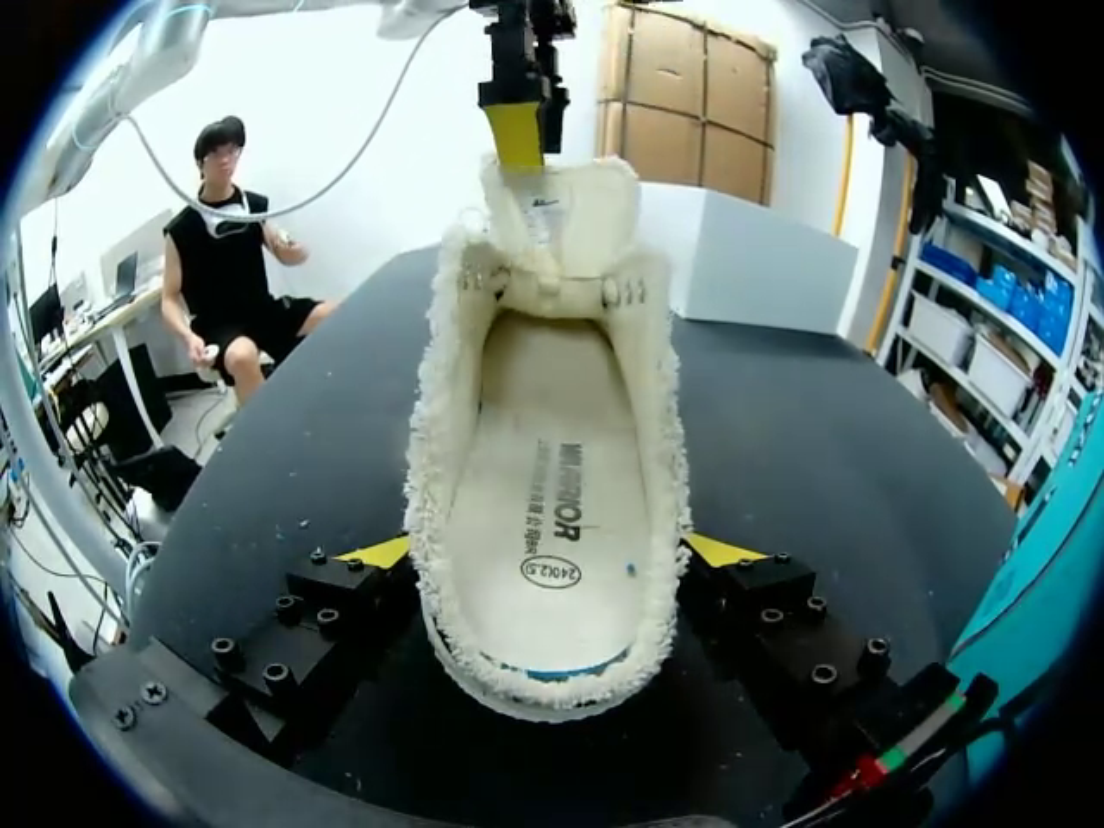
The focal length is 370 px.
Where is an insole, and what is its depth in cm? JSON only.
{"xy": [545, 539], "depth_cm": 10.2}
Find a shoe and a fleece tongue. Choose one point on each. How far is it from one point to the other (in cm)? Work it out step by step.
Shoe: at (549, 495), depth ≈ 11.4 cm
Fleece tongue: at (561, 219), depth ≈ 15.8 cm
Difference across the image ≈ 11.8 cm
Depth difference = 15.8 - 11.4 = 4.4 cm
Straight-line distance = sqrt(difference across the image^2 + depth difference^2) = sqrt(11.8^2 + 4.4^2) = 12.6 cm
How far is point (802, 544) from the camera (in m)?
0.132
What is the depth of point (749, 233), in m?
0.314
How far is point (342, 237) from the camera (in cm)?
127.9
